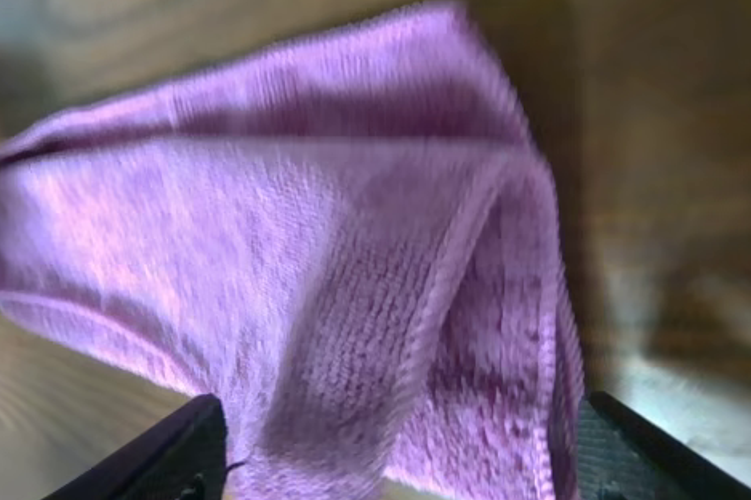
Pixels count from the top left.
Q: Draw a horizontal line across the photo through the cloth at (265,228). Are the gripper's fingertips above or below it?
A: The gripper's fingertips appear below the cloth at (265,228) in the photo.
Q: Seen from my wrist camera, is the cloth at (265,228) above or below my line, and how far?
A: That's 1.5 centimetres up, gripper frame.
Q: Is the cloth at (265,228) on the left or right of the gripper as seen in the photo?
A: Left.
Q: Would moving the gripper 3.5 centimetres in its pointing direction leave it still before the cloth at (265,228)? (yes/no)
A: yes
